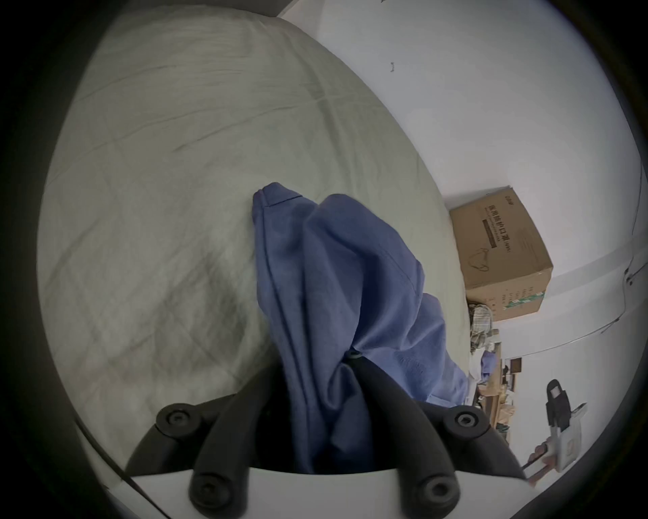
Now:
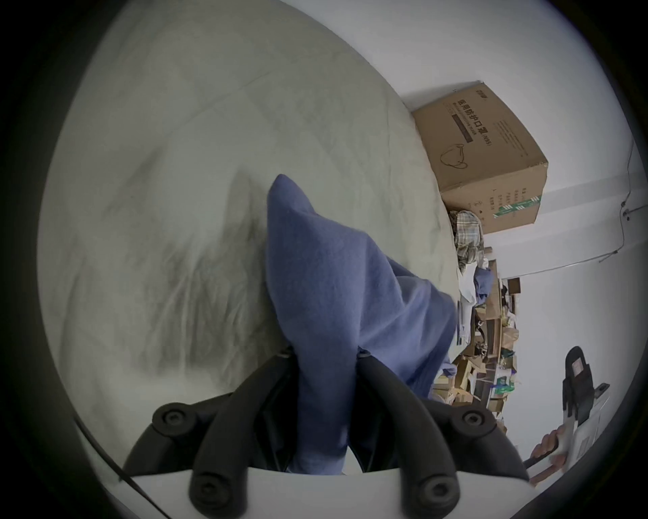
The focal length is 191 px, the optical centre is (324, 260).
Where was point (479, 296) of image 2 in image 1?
[483, 375]
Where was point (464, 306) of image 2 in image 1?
[470, 381]
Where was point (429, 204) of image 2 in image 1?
[459, 306]
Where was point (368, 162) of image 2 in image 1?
[440, 291]
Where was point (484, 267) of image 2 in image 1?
[490, 350]
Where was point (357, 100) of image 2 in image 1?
[434, 234]
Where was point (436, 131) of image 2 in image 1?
[467, 234]
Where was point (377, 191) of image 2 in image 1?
[442, 311]
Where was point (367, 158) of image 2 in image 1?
[440, 289]
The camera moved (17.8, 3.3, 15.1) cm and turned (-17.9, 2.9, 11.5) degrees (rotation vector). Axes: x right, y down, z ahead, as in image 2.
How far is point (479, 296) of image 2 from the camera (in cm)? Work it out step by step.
In image 1: (483, 375)
Lens distortion: too large to triangulate
Depth by eye ~ 81.5 cm
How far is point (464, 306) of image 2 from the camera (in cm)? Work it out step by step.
In image 1: (470, 381)
Lens distortion: too large to triangulate
Depth by eye ~ 59.2 cm
